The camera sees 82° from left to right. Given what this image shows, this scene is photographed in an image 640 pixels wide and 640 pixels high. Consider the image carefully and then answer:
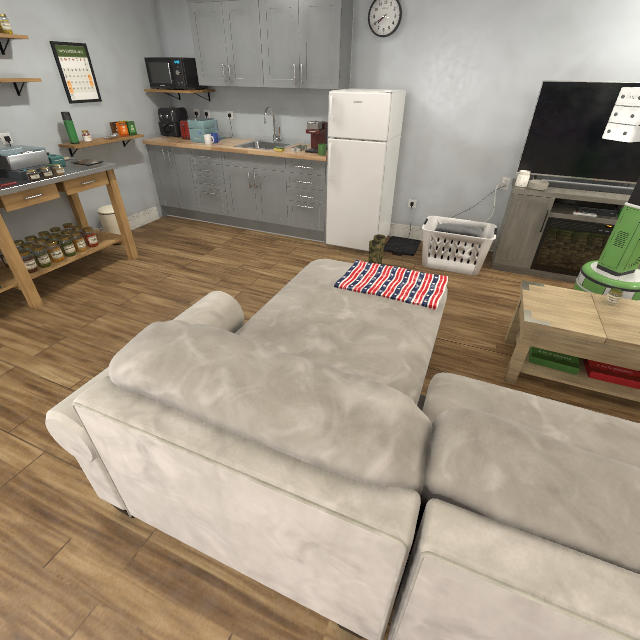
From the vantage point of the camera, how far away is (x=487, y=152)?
3.520 meters

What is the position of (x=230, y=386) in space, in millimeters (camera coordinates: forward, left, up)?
(1030, 250, -186)

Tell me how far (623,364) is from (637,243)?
0.839m

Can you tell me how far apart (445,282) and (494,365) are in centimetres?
65.8

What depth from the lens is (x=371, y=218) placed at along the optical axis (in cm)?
364.1

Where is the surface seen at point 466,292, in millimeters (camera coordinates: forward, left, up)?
(3222, -1279, 240)

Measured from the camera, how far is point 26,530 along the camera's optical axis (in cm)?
153.1

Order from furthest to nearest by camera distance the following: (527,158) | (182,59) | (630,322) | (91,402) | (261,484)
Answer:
(182,59)
(527,158)
(630,322)
(91,402)
(261,484)

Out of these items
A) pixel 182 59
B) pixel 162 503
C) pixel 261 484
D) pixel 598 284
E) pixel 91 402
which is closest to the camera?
pixel 261 484

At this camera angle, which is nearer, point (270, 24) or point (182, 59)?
point (270, 24)

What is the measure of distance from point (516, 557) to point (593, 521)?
198mm

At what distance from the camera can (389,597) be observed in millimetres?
955

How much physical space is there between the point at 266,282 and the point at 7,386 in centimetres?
193.6

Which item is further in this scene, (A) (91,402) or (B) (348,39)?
(B) (348,39)

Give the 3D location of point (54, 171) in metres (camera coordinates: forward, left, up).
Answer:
(2.850, 2.050, 1.147)

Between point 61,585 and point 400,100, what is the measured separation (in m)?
3.979

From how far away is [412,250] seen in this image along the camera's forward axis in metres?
3.939

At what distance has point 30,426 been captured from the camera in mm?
1976

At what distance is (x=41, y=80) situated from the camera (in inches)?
119.87

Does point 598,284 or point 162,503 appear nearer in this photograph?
point 162,503

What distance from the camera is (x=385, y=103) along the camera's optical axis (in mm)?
3082

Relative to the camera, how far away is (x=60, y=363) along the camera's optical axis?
7.870ft

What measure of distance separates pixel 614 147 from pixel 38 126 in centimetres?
487.9
